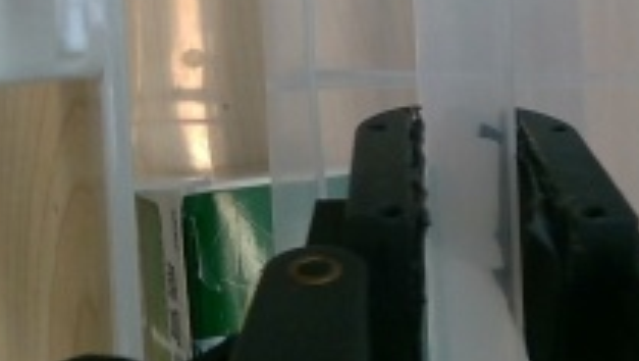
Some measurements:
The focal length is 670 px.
What's the 3D distance point x=564, y=151 to the green packet @ x=200, y=267?
Answer:
roughly 108 mm
The green packet @ x=200, y=267 vs point x=564, y=151, which is nearer the lens?
Answer:
Point x=564, y=151 is in front.
Along the viewing direction, how far away is point x=429, y=142?
Answer:
Maybe 100 mm.
Please tell me the depth of point x=19, y=338 as seen from the camera.
Answer:
It's roughly 230 mm from the lens.
Check if point x=466, y=240 is closer to camera than point x=194, y=108. Answer yes or no.
Answer:
Yes.
